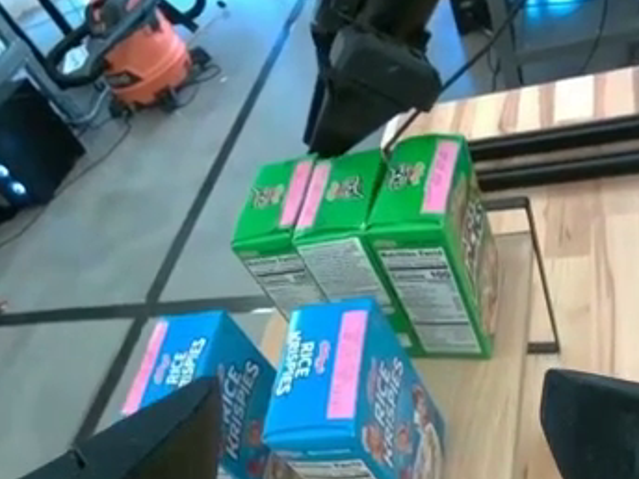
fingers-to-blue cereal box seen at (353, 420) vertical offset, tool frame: down 3.0 in
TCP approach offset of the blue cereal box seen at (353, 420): 4.6 in
